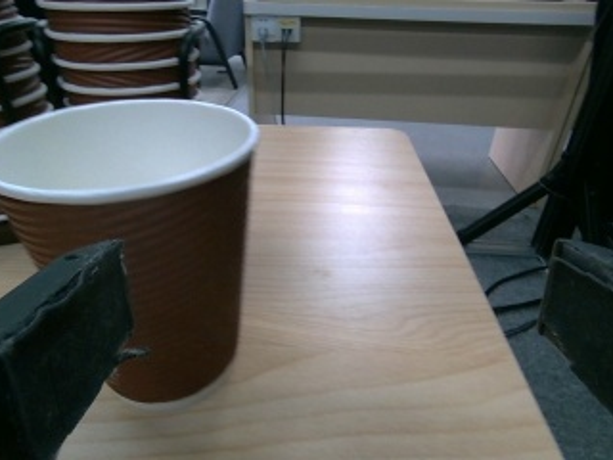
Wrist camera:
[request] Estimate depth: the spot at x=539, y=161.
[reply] around 1.64m
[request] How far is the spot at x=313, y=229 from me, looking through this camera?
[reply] around 0.30m
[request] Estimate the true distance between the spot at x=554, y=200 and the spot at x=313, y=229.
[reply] around 1.28m
